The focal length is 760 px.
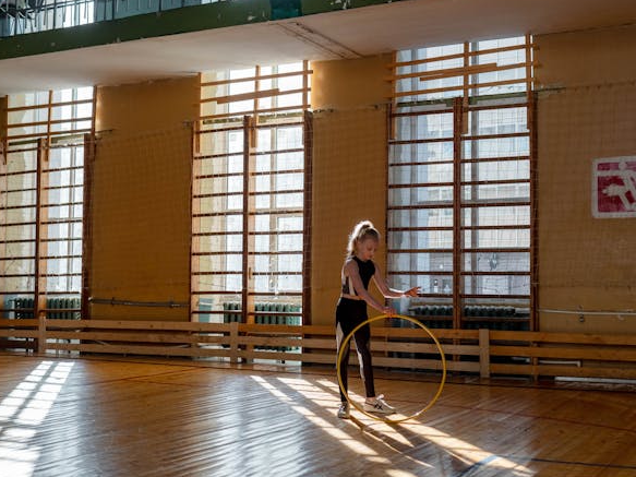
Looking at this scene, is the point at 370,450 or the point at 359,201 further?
the point at 359,201

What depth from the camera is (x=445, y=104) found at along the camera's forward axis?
8986mm

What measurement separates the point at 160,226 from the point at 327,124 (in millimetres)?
2853

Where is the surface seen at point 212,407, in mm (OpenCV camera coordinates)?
(-853, 1364, 6130)

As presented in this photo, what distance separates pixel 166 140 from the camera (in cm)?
1076

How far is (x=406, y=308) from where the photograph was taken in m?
9.02

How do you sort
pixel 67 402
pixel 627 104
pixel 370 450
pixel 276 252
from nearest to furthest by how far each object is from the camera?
pixel 370 450, pixel 67 402, pixel 627 104, pixel 276 252

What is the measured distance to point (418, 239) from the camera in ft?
29.7

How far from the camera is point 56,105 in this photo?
452 inches

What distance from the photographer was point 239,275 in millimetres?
10310

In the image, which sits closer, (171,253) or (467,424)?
(467,424)

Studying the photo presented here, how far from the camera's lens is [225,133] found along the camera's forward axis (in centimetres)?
1046

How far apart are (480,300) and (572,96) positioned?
98.6 inches

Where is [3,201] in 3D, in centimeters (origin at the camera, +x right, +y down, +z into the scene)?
(-494, -58, 1204)

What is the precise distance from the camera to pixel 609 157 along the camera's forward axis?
8.16 m

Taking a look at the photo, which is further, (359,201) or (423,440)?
(359,201)

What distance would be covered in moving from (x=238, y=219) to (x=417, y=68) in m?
3.08

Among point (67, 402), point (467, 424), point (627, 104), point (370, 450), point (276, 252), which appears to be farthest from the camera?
point (276, 252)

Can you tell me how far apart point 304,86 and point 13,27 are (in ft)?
15.4

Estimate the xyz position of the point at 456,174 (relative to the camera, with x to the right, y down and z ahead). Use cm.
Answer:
(159, -74, 873)

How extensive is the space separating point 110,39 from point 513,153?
5008mm

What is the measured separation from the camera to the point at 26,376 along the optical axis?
27.2 feet

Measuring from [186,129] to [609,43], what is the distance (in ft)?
18.2
